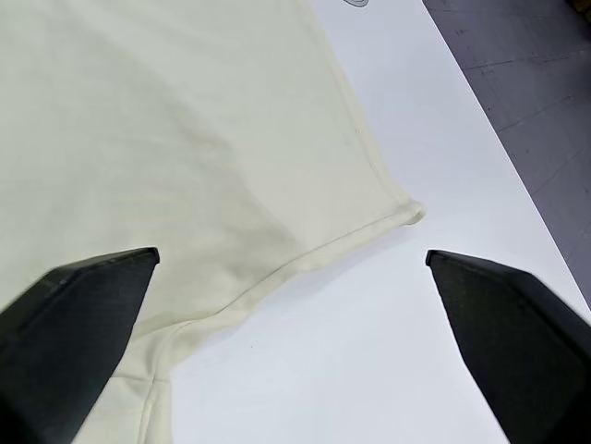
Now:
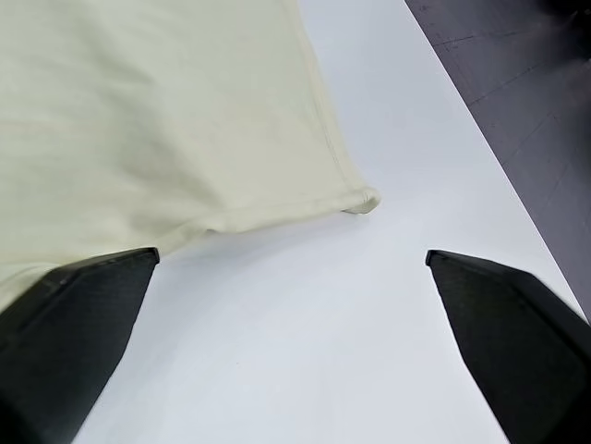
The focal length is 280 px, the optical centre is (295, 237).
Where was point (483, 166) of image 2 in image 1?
[505, 188]
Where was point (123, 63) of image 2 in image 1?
[172, 73]
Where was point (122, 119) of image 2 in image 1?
[167, 122]
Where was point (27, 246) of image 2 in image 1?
[78, 223]
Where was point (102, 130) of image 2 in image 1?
[149, 130]
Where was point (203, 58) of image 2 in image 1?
[242, 73]
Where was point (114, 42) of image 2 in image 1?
[166, 54]
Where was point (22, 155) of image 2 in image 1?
[82, 146]
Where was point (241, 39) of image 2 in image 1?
[277, 57]
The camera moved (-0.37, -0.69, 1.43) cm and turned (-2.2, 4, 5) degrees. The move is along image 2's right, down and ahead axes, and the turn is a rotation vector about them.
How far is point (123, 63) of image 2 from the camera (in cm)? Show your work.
In image 1: (172, 73)
Lens distortion: small
Corrected for the turn = (172, 73) rotated by (2.2, -4, -5) degrees = (129, 65)
Disparity in x = 129 − 123 = 6 px, too small to triangulate
Depth ≈ 17.3 cm
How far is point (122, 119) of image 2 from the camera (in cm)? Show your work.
In image 1: (167, 122)
Lens distortion: small
Corrected for the turn = (167, 122) rotated by (2.2, -4, -5) degrees = (129, 118)
Disparity in x = 129 − 122 = 7 px, too small to triangulate
Depth ≈ 16.4 cm
